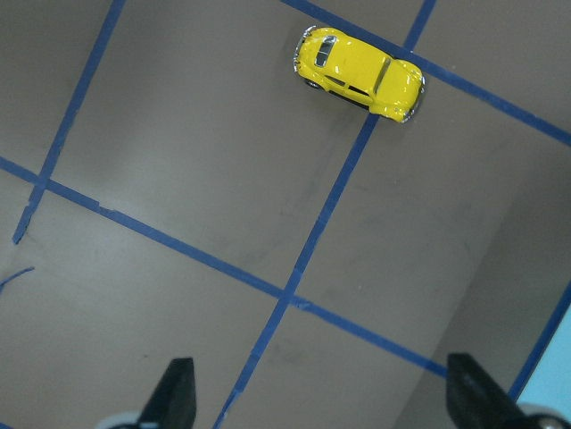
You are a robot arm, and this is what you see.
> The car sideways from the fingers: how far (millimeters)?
right 26
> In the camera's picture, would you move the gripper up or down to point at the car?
up
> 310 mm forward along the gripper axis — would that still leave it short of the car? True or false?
false
